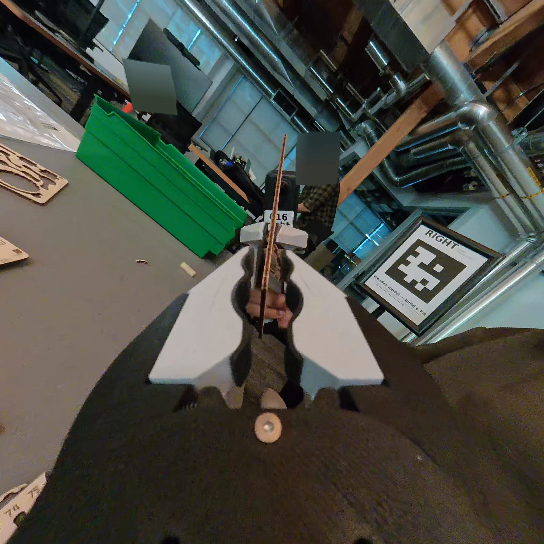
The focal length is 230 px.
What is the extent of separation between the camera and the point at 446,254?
683 mm

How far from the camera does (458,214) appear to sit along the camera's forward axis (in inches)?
115.05

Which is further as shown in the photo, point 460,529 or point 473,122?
point 473,122

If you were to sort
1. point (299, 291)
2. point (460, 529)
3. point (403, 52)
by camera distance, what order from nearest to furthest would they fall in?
point (460, 529), point (299, 291), point (403, 52)

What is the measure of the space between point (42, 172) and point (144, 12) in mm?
7525

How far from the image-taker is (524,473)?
166 millimetres

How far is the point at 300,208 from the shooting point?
229.4 centimetres

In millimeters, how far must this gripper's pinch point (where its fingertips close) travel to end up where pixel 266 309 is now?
123

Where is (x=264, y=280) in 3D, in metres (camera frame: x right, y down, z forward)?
(-0.004, 0.005, 0.132)

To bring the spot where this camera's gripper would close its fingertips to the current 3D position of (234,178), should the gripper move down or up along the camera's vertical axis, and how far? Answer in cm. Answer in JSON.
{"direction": "up", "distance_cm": 63.5}

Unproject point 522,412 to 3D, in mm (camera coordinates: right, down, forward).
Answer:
(219, 123, 200)

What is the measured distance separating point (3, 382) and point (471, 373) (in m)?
0.395

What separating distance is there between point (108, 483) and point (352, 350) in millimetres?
64

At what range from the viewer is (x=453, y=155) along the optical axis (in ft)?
9.154

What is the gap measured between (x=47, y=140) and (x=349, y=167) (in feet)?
17.521

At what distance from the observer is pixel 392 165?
3.684 metres

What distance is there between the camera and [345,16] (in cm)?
315.1

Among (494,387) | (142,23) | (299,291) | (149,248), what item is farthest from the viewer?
(142,23)

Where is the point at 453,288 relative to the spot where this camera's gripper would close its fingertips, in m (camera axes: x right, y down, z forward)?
(0.517, 0.061, 0.498)

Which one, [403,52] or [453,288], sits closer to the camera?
[453,288]

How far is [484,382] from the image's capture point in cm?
24.0

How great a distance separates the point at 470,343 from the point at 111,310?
433 mm

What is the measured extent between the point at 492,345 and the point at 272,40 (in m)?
5.330

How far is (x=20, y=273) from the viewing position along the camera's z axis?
0.574ft

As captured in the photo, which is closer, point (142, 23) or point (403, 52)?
point (403, 52)

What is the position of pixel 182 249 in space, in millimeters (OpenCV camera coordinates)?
(-160, -41, 407)

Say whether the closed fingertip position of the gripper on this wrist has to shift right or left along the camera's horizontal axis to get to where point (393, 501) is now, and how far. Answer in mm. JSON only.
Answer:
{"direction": "right", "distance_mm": 22}
